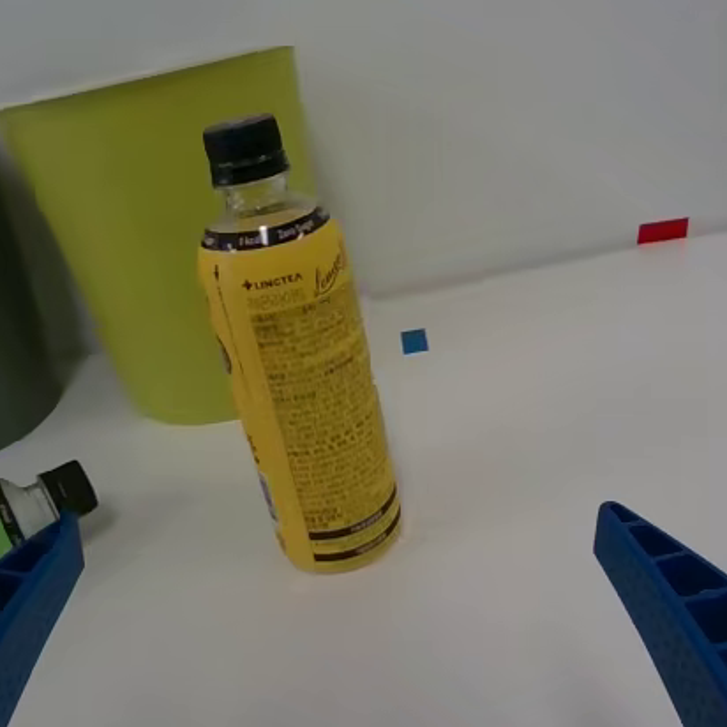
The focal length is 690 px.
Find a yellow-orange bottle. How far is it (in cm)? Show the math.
Location: (284, 311)
Edges: (225, 361), (362, 327)
Apparent span = √((362 − 225)² + (361 − 327)²) = 141 px
Physical span ≈ 5.9 cm
Depth = focal length × physical span / apparent span = 690 × 5.9 / 141 = 28.9 cm
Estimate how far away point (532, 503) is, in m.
0.347
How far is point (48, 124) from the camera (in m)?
0.381
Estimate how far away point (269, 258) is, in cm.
26.2
